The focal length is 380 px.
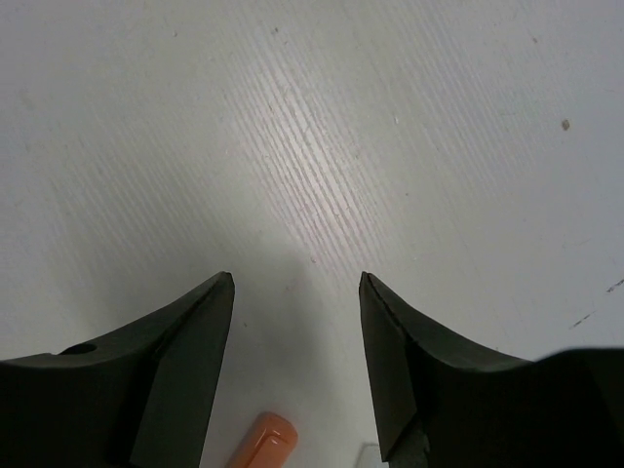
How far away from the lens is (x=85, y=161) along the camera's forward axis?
19.8 cm

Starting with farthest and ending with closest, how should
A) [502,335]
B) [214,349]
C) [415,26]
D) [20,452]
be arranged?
1. [502,335]
2. [415,26]
3. [214,349]
4. [20,452]

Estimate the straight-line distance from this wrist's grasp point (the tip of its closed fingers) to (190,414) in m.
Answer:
0.063

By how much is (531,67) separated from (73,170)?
0.271 m

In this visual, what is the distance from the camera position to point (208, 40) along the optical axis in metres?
0.203

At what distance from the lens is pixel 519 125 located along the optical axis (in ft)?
0.765

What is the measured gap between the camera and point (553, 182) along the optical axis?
0.239 m

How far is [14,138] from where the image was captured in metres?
0.193

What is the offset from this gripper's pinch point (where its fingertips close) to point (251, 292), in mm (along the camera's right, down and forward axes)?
(-28, 13, 65)

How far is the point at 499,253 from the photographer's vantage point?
9.31 inches

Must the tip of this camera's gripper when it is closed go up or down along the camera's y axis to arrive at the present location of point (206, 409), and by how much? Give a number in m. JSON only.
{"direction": "down", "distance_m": 0.036}

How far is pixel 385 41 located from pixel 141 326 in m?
0.202

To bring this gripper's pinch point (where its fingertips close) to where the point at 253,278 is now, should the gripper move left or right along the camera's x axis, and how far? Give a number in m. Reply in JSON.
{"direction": "left", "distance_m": 0.026}

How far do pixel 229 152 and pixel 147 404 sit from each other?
15.7cm

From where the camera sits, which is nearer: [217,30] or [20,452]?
[20,452]

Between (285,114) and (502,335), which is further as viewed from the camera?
(502,335)

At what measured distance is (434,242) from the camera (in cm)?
22.9

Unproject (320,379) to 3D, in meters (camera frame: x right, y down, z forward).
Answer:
(0.005, 0.082, 0.224)

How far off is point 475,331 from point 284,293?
0.122 meters

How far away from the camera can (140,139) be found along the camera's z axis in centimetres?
20.1

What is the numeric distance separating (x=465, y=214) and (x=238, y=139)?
0.141 m

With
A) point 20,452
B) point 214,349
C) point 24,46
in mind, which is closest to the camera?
point 20,452

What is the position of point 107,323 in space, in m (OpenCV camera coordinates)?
(-0.110, 0.045, 0.205)

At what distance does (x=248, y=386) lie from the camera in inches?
8.57

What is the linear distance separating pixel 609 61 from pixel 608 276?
0.138 metres

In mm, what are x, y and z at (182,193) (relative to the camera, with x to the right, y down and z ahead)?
(-70, -25, 206)

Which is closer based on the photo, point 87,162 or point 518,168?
point 87,162
